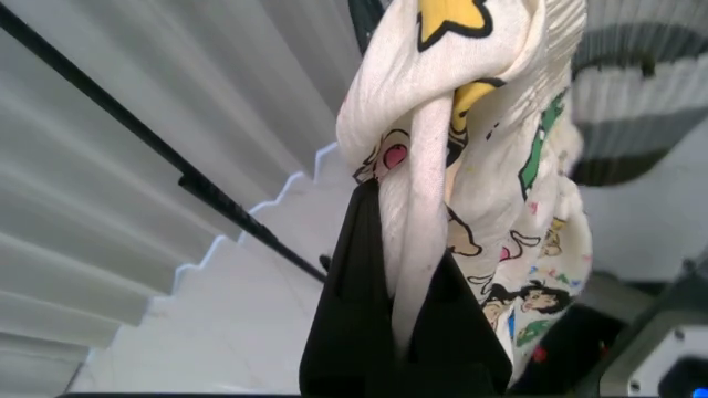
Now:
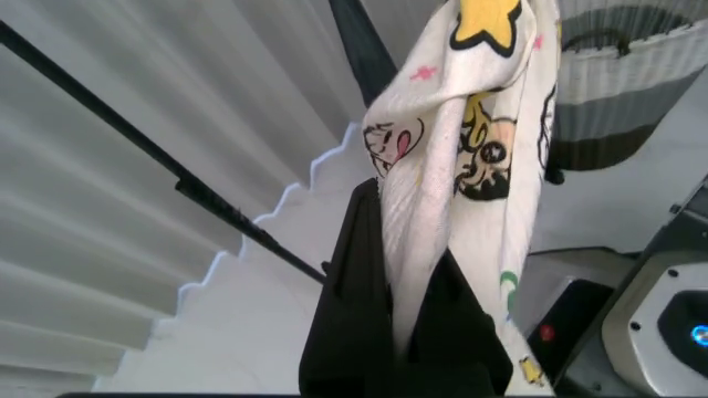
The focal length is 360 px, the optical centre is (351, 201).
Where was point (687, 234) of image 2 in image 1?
[698, 295]
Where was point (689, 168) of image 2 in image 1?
[700, 195]
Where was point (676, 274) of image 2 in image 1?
[682, 337]
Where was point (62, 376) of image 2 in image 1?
[57, 346]
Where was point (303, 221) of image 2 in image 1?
[305, 212]
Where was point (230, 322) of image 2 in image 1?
[225, 306]
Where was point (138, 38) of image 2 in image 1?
[150, 17]
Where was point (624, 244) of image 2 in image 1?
[625, 267]
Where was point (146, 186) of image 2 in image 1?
[149, 166]
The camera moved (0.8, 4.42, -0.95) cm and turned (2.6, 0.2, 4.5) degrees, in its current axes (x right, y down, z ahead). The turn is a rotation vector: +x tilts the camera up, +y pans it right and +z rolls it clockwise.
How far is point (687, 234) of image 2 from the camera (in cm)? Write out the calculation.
Match in image 1: (698, 295)
Lens distortion: small
Corrected for the turn = (698, 295) rotated by (-2.6, -0.2, -4.5) degrees = (706, 284)
Shift in y = 284 - 234 = 50 px
Pixels from centre = 284 - 201 = 83 px
Depth = (focal length · move down - pixels from centre · move ahead) / shift = (360 · 4.42 - 83 · (-0.95)) / 50 = (1591.2 - (-78.85)) / 50 = 1670.05 / 50 = 33.4 cm
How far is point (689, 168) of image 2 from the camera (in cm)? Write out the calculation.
Match in image 1: (700, 195)
Lens distortion: small
Corrected for the turn = (700, 195) rotated by (-2.6, -0.2, -4.5) degrees = (696, 184)
Shift in y = 184 - 168 = 16 px
Pixels from centre = 184 - 201 = -17 px
Depth = (focal length · move down - pixels from centre · move ahead) / shift = (360 · 4.42 - (-17) · (-0.95)) / 16 = (1591.2 - 16.15) / 16 = 1575.05 / 16 = 98.4 cm
